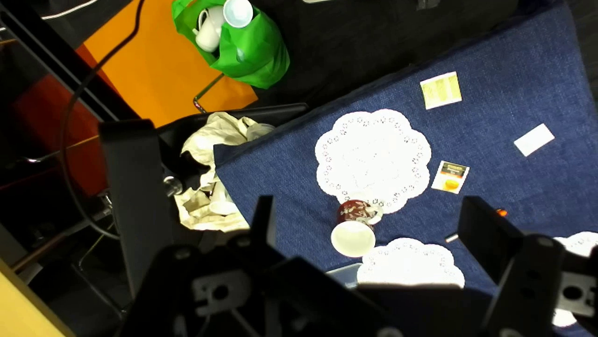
The surface at <311, 59> — depth? Report lengths in centimeters. 142.6 cm
For this image, determine the depth of the surface at <299, 235>. Report lengths in centimeters. 85.7 cm
In this image, is the surface at <274, 120> over 50 cm away from the camera? Yes
Estimate the real-world distance between the surface at <311, 59> and the surface at <274, 120>. Report lengths in centimeters. 48.6 cm
Can you tell if the surface at <185, 70> is more than 380 cm away from the camera? No
Give an estimate of the distance between the surface at <185, 70> and the surface at <246, 56>. Report lengths in centimeters. 51.0 cm
What's the distance between the surface at <78, 32> and the surface at <452, 282>? Report lengths in centimeters. 185.1 cm
